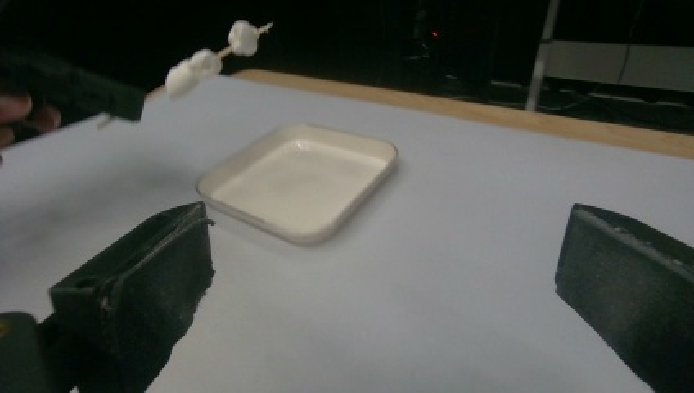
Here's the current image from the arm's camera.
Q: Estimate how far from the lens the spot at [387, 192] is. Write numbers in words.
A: thirty-one centimetres
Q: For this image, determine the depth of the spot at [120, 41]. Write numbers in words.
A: eighty-six centimetres
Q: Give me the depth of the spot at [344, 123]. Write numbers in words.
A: forty-four centimetres
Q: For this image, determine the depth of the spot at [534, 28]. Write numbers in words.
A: one hundred fifty-six centimetres
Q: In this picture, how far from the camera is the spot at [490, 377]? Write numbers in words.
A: eighteen centimetres
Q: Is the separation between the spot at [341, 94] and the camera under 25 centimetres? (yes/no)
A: no
